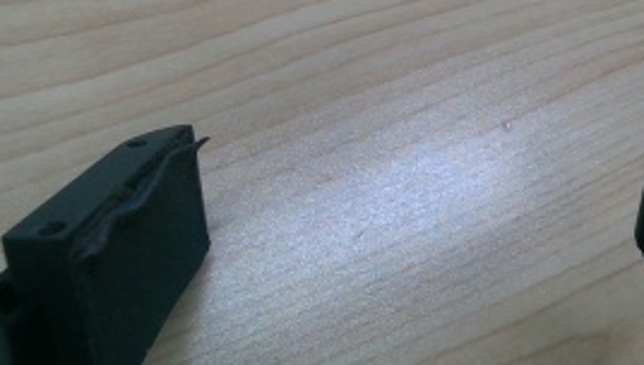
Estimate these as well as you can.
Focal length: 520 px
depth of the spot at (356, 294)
around 10.7 cm
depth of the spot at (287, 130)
around 12.3 cm
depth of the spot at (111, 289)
around 7.2 cm
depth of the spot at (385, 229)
around 11.4 cm
